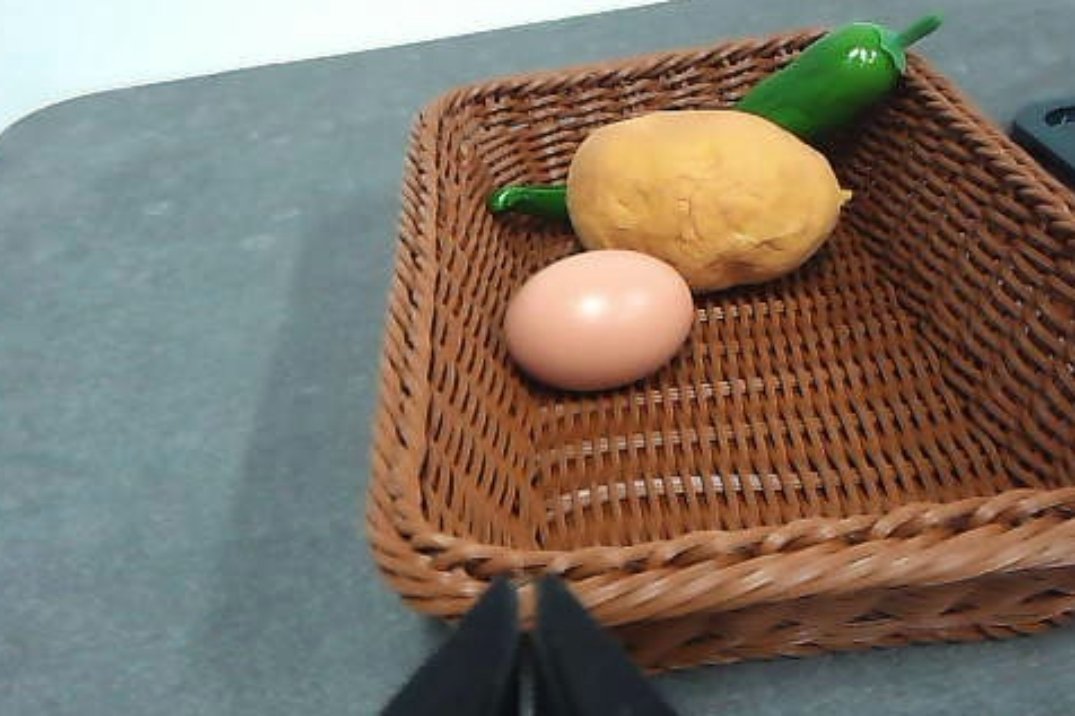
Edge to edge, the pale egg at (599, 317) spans 59 millimeters.
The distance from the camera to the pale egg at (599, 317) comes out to 310 millimeters.
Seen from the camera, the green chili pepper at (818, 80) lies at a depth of 381 millimeters.
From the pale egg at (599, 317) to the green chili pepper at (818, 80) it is 144 millimeters.
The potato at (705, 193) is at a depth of 333 millimeters.
